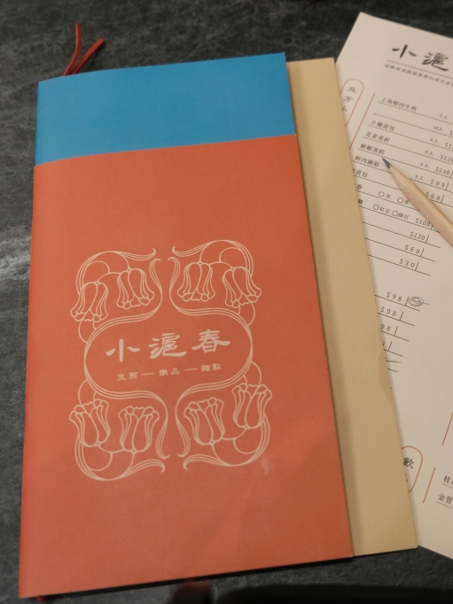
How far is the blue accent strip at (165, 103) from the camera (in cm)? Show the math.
Edges: (36, 121), (290, 90)
Actual span ≈ 13.5 cm
Span in the image = √((290 - 36)² + (121 - 90)²) = 256 px
Focal length ≈ 680 px
Distance = focal length · actual span / span in the image = 680 · 13.5 / 256 = 35.9 cm
